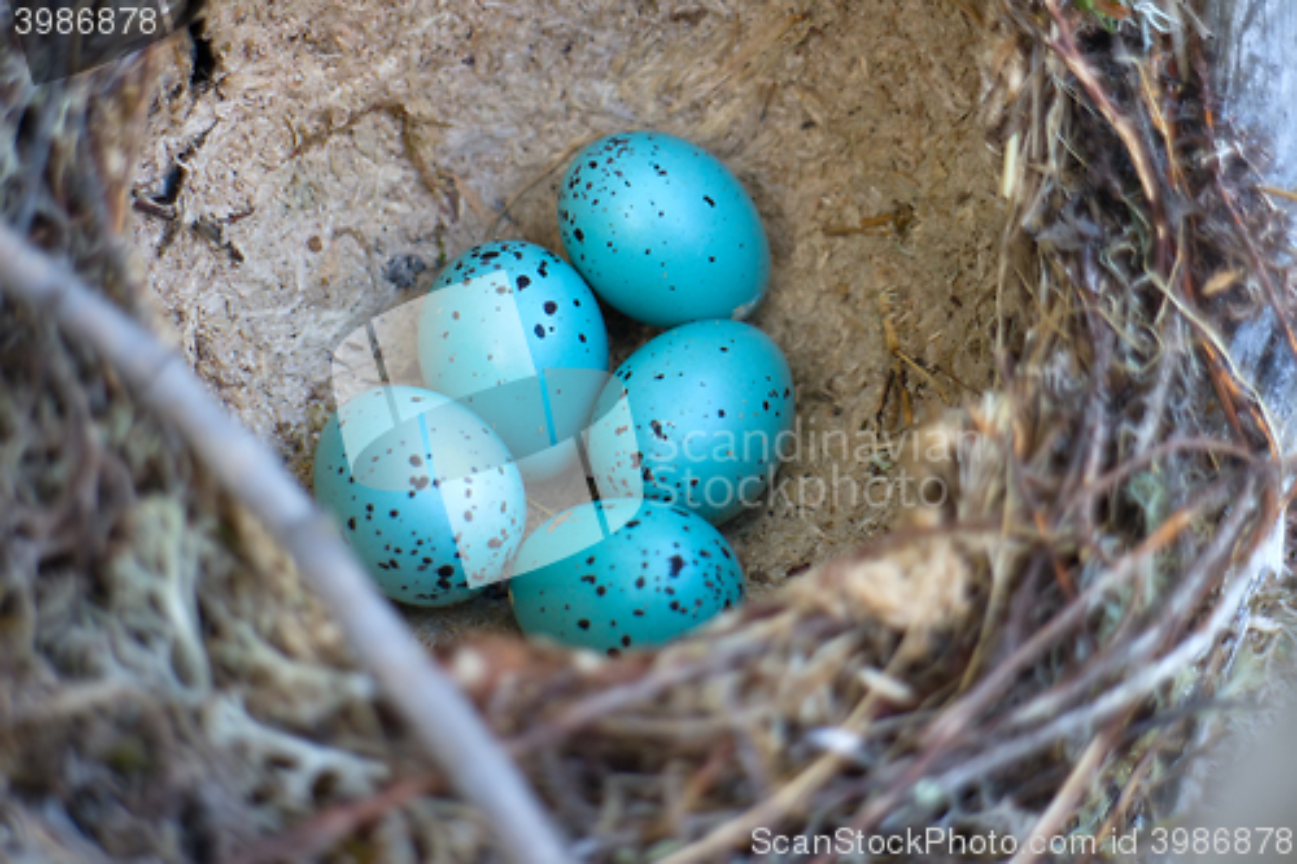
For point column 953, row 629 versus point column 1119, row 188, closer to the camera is point column 953, row 629.
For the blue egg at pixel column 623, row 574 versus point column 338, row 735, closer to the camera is point column 338, row 735.
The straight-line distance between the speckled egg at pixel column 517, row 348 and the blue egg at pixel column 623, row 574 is 1.2 inches.
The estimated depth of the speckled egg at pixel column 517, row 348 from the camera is 5.8 inches.
